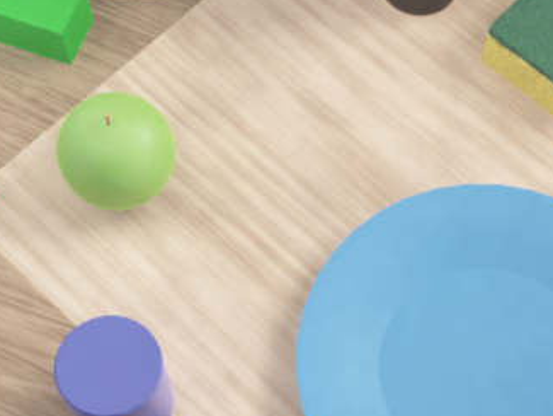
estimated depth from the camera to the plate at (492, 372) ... 26.2 in.
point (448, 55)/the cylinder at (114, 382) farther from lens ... Point (448, 55).
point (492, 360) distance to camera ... 26.3 in.
